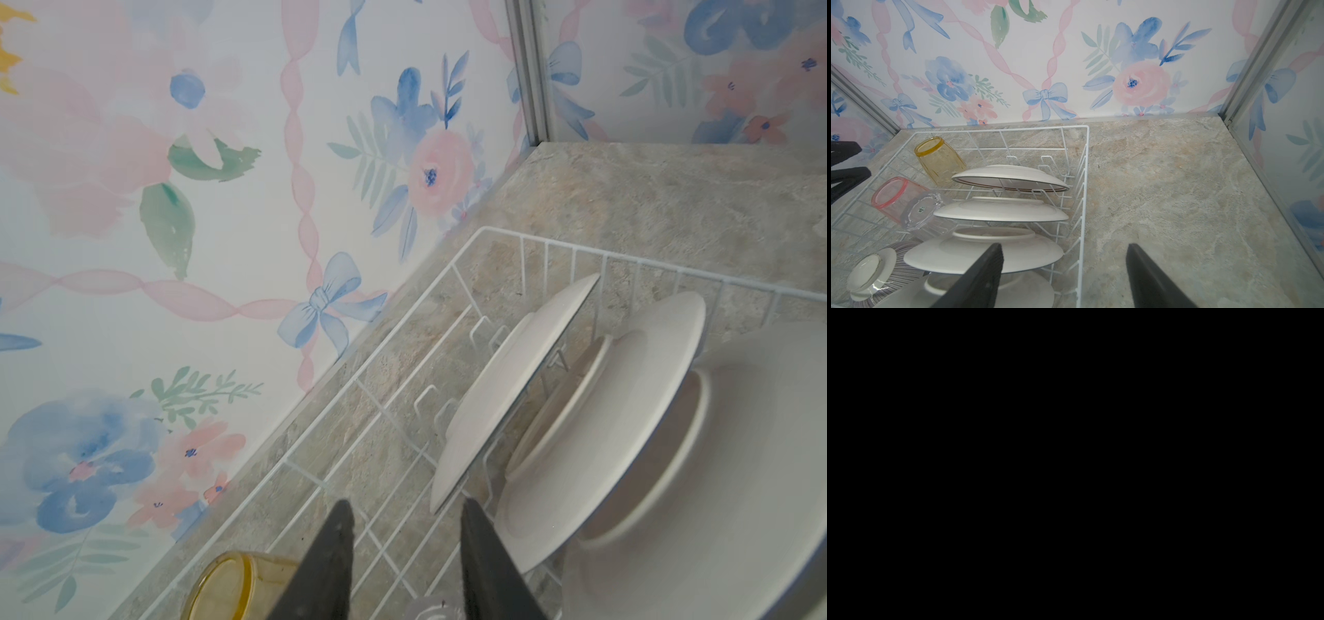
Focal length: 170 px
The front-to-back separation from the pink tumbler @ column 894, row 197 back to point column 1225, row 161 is 10.3 cm.
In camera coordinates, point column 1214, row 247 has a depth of 29.9 cm.
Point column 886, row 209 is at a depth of 28.9 cm.
